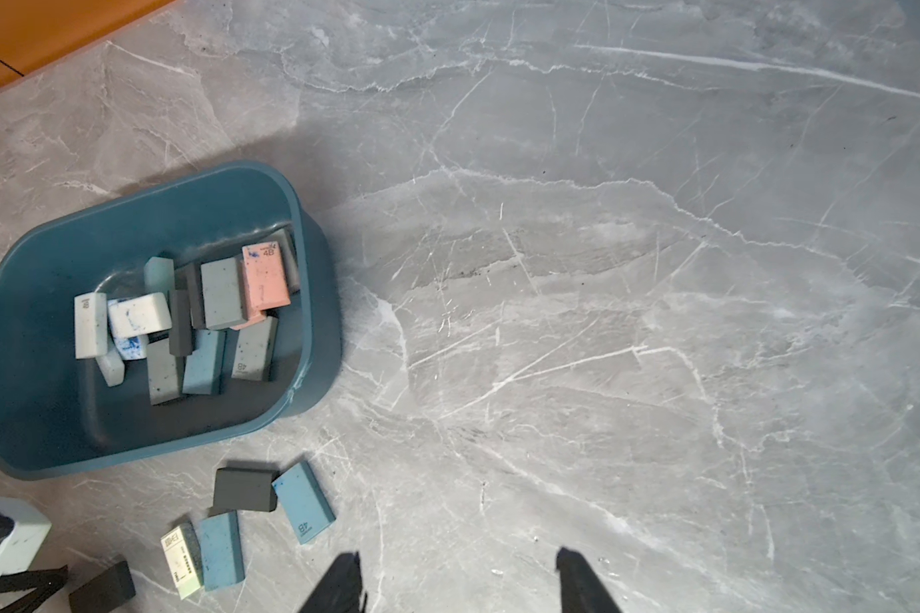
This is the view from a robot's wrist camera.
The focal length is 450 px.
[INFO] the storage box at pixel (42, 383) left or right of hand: left
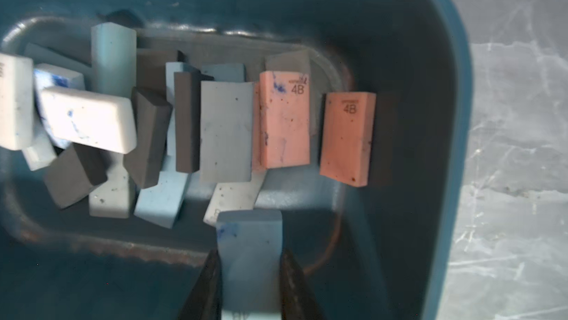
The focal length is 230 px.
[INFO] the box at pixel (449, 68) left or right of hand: right
